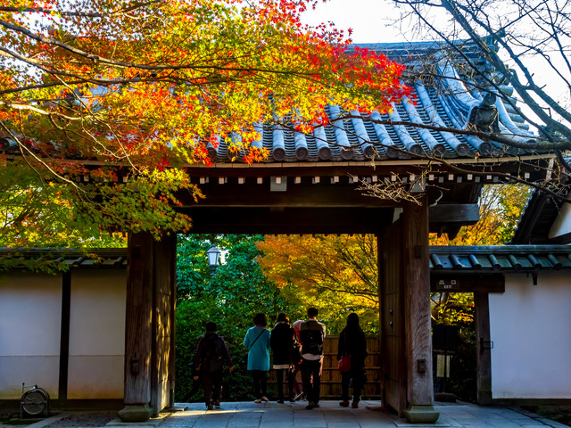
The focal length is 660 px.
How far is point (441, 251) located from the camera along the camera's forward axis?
40.5 ft

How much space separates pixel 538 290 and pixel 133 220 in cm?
781

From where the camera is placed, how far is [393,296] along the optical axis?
11305 millimetres

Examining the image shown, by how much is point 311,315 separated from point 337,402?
93.3 inches

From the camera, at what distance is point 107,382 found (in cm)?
1162

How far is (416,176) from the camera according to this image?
943 cm

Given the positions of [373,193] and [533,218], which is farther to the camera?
[533,218]

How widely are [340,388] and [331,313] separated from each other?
6.50 ft

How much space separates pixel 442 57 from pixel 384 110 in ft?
3.85

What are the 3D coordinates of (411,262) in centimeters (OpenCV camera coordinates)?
(191, 73, 996)

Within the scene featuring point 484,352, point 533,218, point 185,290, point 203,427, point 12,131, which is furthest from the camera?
point 185,290

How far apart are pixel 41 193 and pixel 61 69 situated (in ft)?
6.18

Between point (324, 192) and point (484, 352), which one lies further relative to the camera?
point (484, 352)

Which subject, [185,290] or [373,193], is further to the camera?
[185,290]

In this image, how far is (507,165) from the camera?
9375 mm

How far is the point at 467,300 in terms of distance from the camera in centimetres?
1523

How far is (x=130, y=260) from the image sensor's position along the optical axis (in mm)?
10148

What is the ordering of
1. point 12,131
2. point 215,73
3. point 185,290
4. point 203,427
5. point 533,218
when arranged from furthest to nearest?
point 185,290 > point 533,218 > point 203,427 > point 12,131 > point 215,73

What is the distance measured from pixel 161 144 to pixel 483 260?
6872 mm

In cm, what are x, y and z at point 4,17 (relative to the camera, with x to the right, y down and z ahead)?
(-271, -189, 635)

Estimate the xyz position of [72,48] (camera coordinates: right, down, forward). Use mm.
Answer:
(-1736, -1350, 5379)

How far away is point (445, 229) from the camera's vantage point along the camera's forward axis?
41.1ft

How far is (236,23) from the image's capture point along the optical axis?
20.2ft
